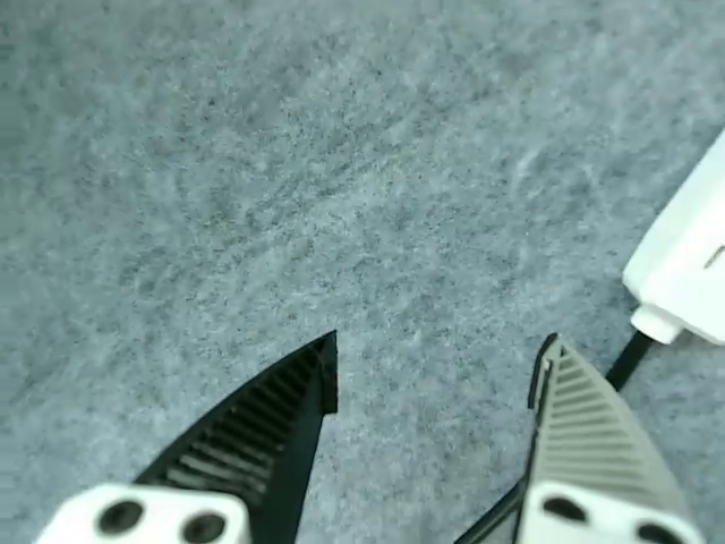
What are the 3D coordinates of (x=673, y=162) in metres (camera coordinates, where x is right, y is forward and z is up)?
(0.080, 0.129, 0.026)

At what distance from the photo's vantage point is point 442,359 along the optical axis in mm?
153

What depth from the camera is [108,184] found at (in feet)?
0.497

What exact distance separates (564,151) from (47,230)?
151mm

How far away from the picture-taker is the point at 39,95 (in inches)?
5.76

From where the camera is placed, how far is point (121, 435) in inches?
6.97

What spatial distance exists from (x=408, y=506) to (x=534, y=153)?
118 mm

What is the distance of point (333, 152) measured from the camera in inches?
5.52

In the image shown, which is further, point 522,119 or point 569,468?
point 522,119

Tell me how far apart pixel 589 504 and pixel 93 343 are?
151 mm

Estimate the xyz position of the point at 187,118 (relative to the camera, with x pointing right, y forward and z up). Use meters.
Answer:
(-0.046, 0.143, 0.041)

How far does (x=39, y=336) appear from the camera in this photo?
0.558 ft

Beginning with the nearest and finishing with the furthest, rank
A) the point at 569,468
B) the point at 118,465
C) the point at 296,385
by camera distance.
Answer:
1. the point at 569,468
2. the point at 296,385
3. the point at 118,465

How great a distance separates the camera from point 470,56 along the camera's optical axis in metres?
0.129

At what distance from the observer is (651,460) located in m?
0.085

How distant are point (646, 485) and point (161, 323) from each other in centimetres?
13.5

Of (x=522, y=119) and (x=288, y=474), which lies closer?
(x=288, y=474)

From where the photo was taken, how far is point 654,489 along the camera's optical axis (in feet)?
0.257

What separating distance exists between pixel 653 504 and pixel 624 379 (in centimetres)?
7.9

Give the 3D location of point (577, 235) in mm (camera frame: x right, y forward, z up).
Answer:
(60, 138, 8)

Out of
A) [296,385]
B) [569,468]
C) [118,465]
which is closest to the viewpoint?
[569,468]

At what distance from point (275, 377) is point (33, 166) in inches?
4.09
